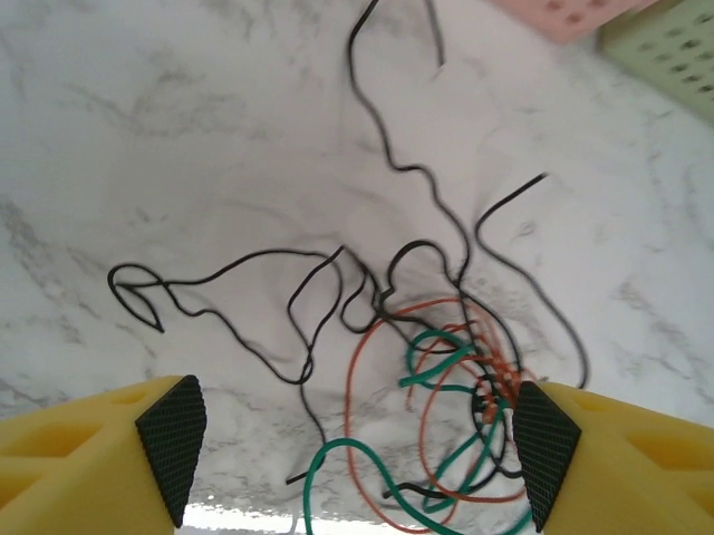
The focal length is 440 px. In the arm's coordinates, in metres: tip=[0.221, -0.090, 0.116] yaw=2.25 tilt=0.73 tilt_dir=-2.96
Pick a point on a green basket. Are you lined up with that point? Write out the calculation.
Green basket: pixel (663, 41)
Spot straight below the gripper: (268, 358)
Offset right in the picture ≈ 0.216 m
Offset up in the picture ≈ 0.179 m
Picture right, in the arm's axes = (cos(yaw), sin(yaw)) = (cos(2.25), sin(2.25)) = (-0.628, 0.778)
Picture up, in the arm's axes = (-sin(yaw), cos(yaw)) = (-0.778, -0.628)
Move = offset right * picture right + offset up * picture up = 0.216 * (-0.628, 0.778) + 0.179 * (-0.778, -0.628) = (-0.275, 0.056) m
Goal = tip + move = (0.221, -0.090) + (-0.275, 0.056) = (-0.054, -0.034) m
Distance to move = sqrt((-0.275)^2 + 0.056^2) = 0.281 m
Lined up (within 0.02 m)? 0.281 >= 0.02, so no
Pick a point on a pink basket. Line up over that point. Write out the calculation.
Pink basket: pixel (563, 21)
Spot straight below the gripper: (268, 358)
Offset right in the picture ≈ 0.157 m
Offset up in the picture ≈ 0.187 m
Picture right, in the arm's axes = (cos(yaw), sin(yaw)) = (cos(2.25), sin(2.25)) = (-0.628, 0.778)
Picture up, in the arm's axes = (-sin(yaw), cos(yaw)) = (-0.778, -0.628)
Move = offset right * picture right + offset up * picture up = 0.157 * (-0.628, 0.778) + 0.187 * (-0.778, -0.628) = (-0.244, 0.005) m
Goal = tip + move = (0.221, -0.090) + (-0.244, 0.005) = (-0.023, -0.085) m
Distance to move = sqrt((-0.244)^2 + 0.005^2) = 0.244 m
Already lined up (within 0.02 m)? 0.244 >= 0.02, so no
